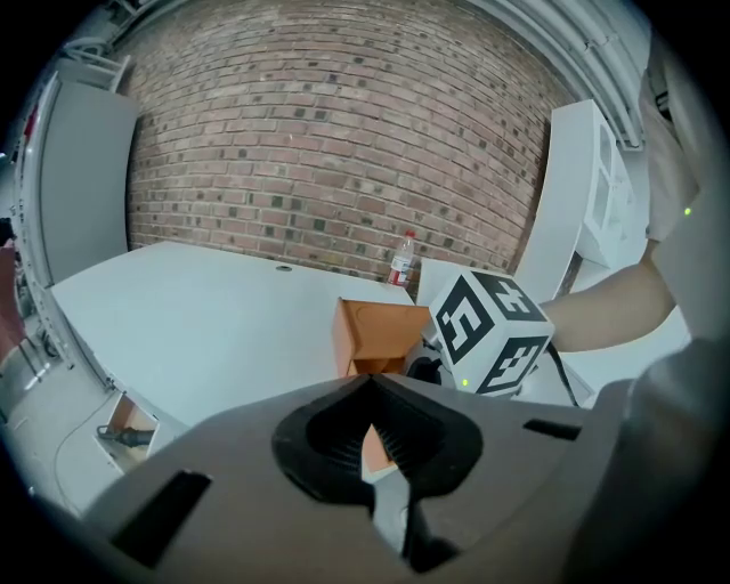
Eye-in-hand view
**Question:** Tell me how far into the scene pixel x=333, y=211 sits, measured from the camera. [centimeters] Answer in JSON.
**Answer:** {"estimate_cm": 61.4}

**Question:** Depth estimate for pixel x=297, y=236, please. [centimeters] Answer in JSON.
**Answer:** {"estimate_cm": 64.0}

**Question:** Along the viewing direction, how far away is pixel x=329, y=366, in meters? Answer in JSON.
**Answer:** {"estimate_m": 0.289}

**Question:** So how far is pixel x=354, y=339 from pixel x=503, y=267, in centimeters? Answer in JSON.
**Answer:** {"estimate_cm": 94.1}

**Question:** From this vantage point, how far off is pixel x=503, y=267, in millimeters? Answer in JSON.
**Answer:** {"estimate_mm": 776}

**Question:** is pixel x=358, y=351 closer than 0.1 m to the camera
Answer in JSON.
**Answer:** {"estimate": false}

